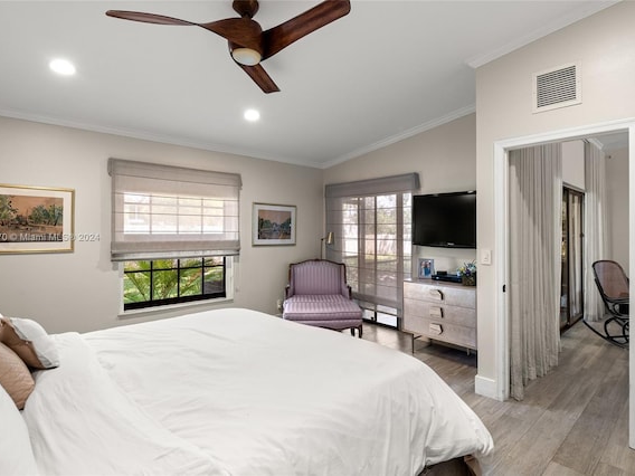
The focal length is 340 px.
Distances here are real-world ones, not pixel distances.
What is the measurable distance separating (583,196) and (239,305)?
531cm

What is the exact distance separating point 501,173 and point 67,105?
3.78 m

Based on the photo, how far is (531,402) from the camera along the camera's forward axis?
8.85 feet

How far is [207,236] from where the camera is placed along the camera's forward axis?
418 cm

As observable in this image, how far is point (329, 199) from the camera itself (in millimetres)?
5373

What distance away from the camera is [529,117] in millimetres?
2588

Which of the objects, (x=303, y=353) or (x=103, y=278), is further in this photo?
(x=103, y=278)

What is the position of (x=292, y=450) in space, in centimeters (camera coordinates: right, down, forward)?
(-8, 70, 111)

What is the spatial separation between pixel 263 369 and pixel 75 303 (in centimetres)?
268

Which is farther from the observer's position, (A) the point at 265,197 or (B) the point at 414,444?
(A) the point at 265,197

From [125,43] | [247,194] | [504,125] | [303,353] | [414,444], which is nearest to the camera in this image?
[414,444]

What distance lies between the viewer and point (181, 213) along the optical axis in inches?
157

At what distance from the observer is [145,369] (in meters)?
1.67

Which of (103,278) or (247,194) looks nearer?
(103,278)

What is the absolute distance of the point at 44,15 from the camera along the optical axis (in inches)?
78.9

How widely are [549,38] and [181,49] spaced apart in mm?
2681

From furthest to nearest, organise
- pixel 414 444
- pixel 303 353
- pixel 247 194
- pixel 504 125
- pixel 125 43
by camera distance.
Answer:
pixel 247 194 → pixel 504 125 → pixel 125 43 → pixel 303 353 → pixel 414 444

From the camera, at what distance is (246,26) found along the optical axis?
177 centimetres

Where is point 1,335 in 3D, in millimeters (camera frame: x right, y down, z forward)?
(-1466, 454, 1550)

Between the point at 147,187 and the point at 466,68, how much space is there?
3.41 meters

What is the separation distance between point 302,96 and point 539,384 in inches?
134

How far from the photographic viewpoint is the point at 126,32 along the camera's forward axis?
7.27ft

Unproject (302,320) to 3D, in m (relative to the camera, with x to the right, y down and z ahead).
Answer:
(-0.18, 0.93, 3.84)
